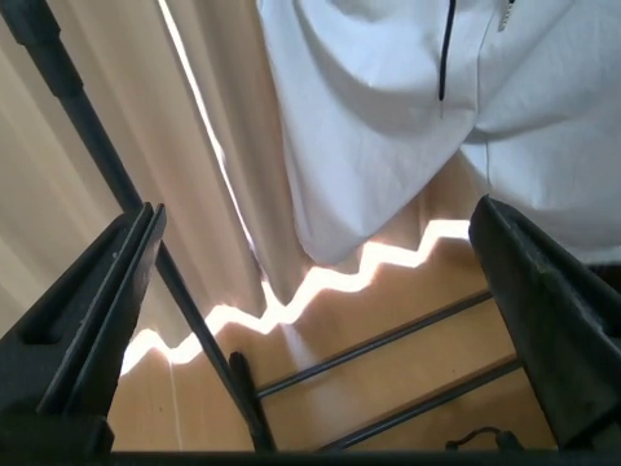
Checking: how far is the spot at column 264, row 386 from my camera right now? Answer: Approximately 90.2 centimeters
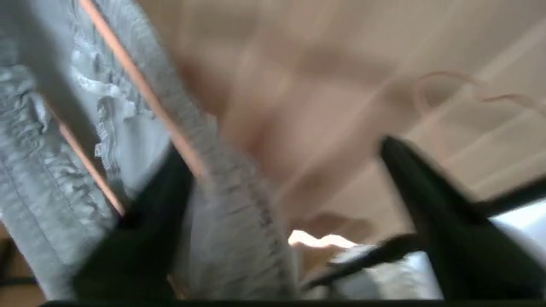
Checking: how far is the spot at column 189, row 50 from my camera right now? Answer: Approximately 41.9 centimeters
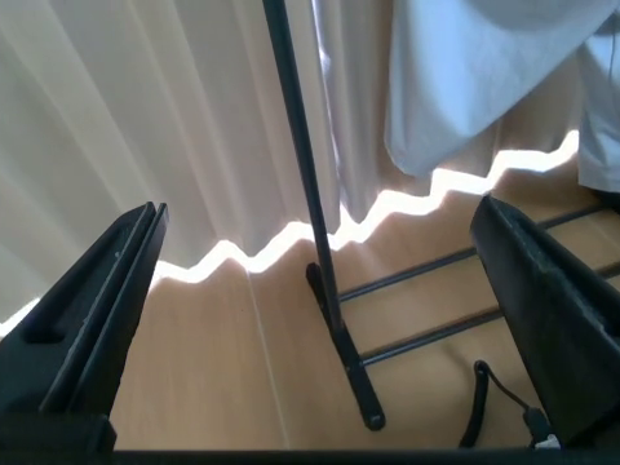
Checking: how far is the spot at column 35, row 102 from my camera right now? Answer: Approximately 64.0 centimeters
